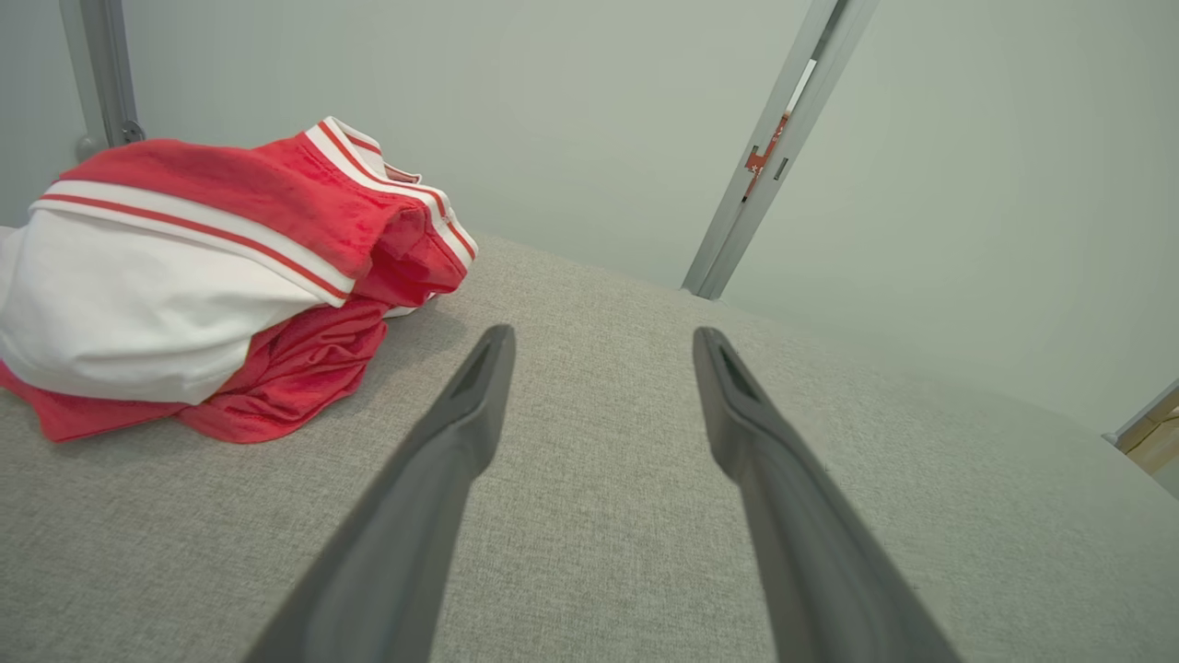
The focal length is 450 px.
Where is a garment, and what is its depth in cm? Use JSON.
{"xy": [213, 275], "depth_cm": 18.1}
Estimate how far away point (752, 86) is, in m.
0.638
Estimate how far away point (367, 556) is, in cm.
5.7
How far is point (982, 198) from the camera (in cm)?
69.0
